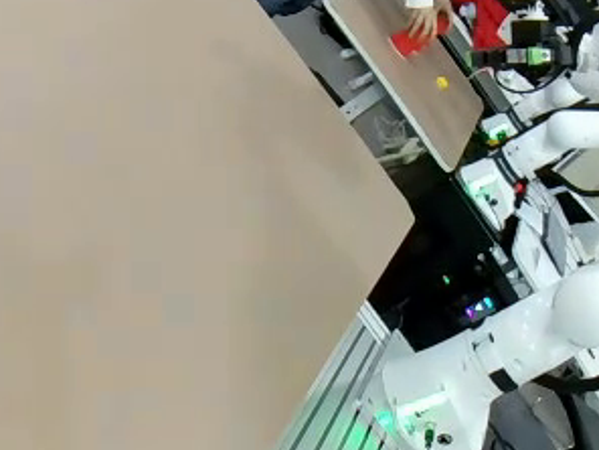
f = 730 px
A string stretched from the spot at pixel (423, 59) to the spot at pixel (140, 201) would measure 1.895 m.
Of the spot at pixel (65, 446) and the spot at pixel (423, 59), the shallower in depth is the spot at pixel (65, 446).
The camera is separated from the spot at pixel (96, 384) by 0.482 m.
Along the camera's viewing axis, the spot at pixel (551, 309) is 0.976 m out.
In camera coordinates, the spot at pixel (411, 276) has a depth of 2.147 m.
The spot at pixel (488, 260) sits 2.042 m from the camera.
